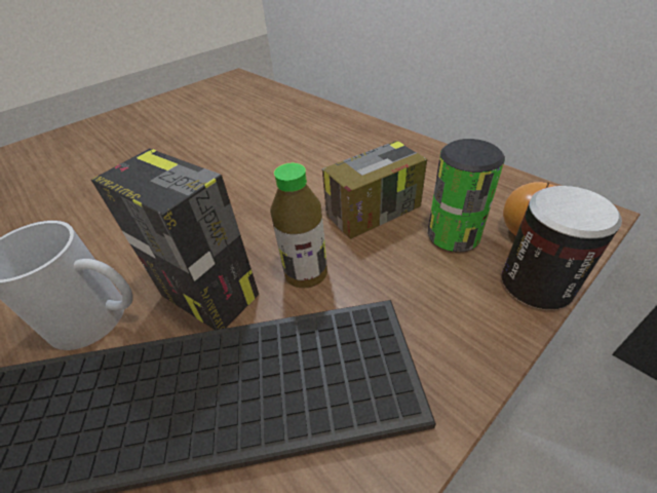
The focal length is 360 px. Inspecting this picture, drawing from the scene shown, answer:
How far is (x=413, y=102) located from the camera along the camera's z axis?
2.621ft

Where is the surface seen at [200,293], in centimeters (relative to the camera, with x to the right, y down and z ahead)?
(-11.9, 4.4, 33.9)

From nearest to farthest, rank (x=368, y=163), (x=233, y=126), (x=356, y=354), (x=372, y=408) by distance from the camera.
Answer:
(x=372, y=408), (x=356, y=354), (x=368, y=163), (x=233, y=126)

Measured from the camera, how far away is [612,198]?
23.84 inches

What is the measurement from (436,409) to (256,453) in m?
0.16

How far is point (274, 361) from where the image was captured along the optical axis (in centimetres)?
34.1

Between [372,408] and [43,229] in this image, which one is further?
[43,229]

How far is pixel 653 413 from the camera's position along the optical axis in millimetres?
1160

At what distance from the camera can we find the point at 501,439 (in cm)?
113.6

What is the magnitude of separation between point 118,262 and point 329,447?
1.187 ft

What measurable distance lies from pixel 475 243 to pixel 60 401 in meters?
0.46

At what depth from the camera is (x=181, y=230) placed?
294 millimetres

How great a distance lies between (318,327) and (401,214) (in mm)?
220

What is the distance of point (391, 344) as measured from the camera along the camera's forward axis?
34.5 centimetres

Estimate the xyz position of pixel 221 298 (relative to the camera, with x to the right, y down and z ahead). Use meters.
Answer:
(-0.108, 0.052, 0.366)

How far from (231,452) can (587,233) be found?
1.129 feet

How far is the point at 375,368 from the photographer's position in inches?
12.95

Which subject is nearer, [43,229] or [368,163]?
[43,229]

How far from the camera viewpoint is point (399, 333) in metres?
0.36

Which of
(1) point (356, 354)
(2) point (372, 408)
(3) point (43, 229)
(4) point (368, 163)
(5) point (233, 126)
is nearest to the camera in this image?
(2) point (372, 408)

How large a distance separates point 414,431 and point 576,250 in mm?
210

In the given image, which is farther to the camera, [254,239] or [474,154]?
[254,239]

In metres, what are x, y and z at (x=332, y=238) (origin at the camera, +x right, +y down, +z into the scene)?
(0.005, -0.010, 0.483)
